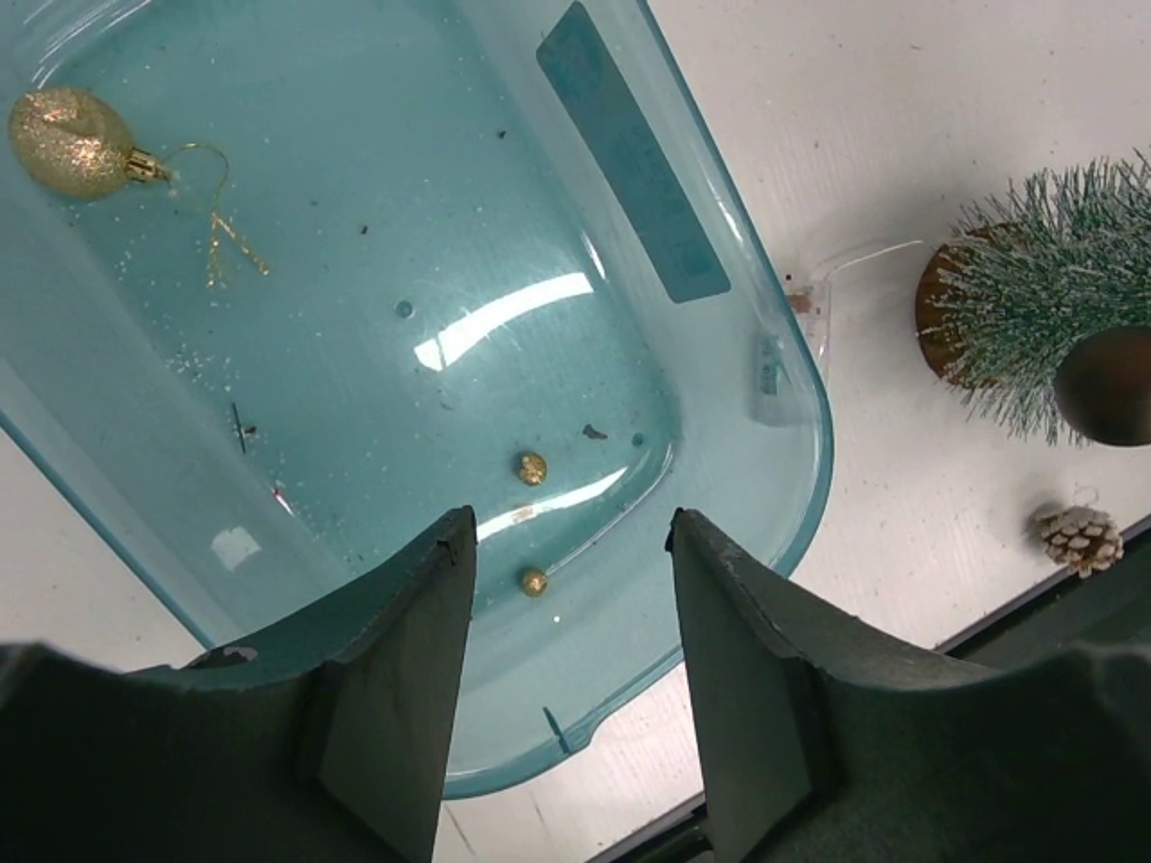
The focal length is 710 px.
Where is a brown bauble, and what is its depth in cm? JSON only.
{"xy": [1105, 373], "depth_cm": 26.4}
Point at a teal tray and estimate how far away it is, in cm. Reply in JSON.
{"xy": [486, 198], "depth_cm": 32.3}
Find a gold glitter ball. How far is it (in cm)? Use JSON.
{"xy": [533, 468], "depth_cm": 34.2}
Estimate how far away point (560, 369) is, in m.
0.348
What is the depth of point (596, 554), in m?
0.373
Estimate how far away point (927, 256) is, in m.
0.405
